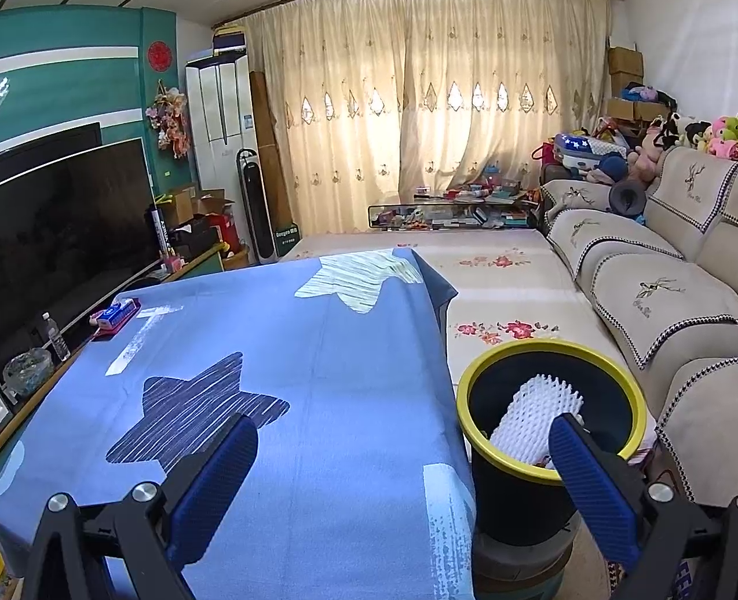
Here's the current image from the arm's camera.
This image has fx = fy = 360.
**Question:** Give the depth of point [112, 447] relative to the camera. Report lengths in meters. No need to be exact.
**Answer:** 0.30 meters or so.

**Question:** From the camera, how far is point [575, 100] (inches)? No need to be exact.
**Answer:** Around 85 inches.

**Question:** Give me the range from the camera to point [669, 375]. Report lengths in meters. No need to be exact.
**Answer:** The depth is 0.69 meters.

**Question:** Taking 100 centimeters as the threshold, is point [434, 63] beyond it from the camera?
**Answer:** Yes

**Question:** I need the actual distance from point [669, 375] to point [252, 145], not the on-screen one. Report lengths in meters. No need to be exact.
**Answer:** Close to 2.90 meters.

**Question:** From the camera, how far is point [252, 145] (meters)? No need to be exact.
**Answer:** Maybe 2.53 meters.

